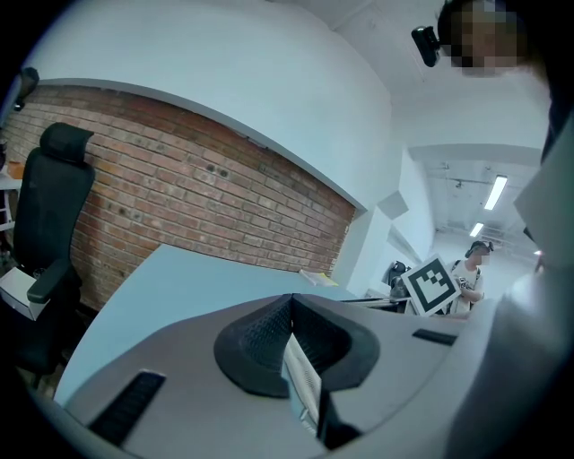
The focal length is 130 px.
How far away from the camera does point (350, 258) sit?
3.544 ft

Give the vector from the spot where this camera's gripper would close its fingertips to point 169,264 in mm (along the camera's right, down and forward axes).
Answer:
(-484, 94, 315)

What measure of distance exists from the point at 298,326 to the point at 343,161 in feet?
3.175

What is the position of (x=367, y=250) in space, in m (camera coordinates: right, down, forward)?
(0.668, 0.194, 1.060)

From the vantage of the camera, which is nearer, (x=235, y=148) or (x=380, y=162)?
(x=235, y=148)

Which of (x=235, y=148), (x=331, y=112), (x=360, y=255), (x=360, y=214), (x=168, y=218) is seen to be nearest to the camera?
(x=168, y=218)

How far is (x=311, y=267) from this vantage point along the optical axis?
104.6cm

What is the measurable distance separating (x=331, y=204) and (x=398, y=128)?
47.59 inches

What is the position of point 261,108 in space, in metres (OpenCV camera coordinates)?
(-0.135, -0.580, 0.526)

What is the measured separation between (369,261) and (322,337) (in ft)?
4.199

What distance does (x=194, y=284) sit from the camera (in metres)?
0.403

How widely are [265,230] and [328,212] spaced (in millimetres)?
521

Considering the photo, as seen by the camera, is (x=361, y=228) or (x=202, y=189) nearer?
(x=202, y=189)

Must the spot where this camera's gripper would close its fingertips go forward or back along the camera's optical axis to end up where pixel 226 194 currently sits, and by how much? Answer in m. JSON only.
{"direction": "forward", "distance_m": 0.555}

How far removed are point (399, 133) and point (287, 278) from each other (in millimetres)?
1748

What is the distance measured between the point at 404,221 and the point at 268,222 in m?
1.831

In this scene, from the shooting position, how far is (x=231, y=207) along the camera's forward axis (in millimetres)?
691

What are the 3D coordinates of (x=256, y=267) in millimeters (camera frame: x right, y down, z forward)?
(-201, 241, 792)

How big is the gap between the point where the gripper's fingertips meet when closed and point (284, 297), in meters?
0.014

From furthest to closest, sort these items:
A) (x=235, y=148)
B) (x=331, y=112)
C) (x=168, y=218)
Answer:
(x=331, y=112) > (x=235, y=148) > (x=168, y=218)

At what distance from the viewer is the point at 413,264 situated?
9.532ft

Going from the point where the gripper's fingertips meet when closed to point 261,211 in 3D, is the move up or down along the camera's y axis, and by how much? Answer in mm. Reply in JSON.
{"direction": "up", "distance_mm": 152}

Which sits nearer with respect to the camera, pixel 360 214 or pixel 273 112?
pixel 273 112

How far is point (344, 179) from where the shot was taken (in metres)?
0.853

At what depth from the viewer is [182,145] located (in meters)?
0.506

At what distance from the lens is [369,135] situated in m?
0.923

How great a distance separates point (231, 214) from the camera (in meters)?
0.697
